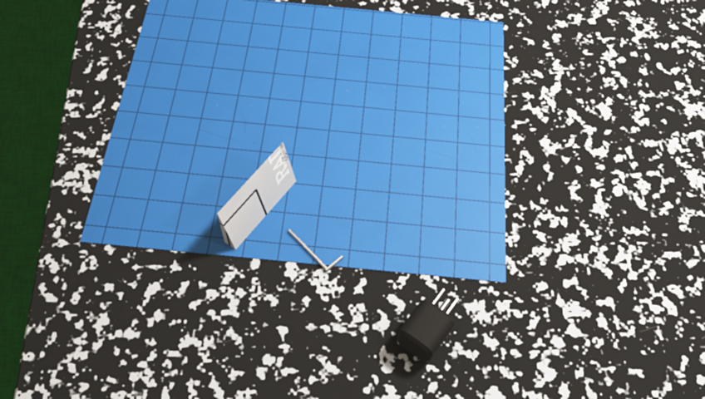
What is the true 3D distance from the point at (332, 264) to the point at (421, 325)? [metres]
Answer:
0.09
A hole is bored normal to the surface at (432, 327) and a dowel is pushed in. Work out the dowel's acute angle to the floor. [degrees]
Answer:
89
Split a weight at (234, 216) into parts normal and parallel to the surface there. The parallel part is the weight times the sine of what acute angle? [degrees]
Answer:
77
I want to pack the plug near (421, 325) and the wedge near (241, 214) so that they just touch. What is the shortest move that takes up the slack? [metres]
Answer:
0.15
